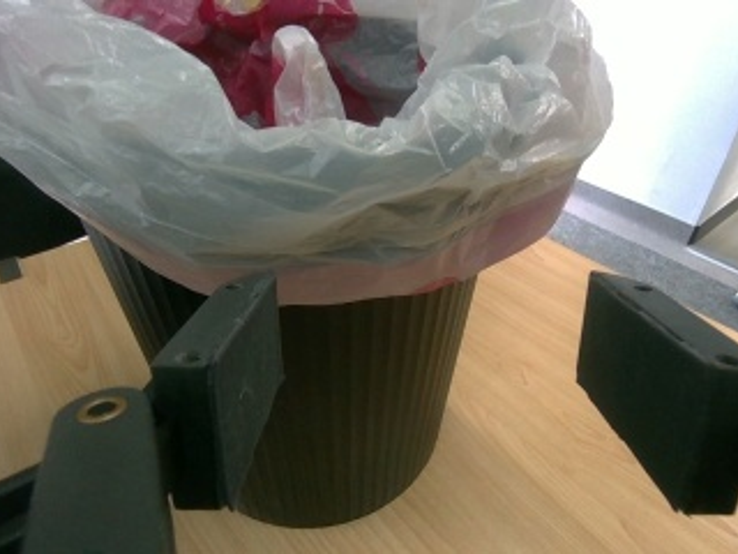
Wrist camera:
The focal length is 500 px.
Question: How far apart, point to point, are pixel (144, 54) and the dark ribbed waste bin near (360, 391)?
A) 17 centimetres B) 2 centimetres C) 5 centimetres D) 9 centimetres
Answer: A)

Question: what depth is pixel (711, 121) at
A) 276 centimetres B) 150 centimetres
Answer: B)

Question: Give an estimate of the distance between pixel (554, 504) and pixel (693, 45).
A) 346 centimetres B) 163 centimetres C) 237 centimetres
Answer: B)

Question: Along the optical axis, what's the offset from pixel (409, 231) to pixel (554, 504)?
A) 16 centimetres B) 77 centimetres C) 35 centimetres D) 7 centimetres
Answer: A)

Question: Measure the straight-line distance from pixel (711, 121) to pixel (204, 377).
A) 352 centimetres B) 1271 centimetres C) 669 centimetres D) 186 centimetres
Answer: D)

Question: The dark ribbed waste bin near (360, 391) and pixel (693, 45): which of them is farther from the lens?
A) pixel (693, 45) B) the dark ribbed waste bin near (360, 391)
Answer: A)

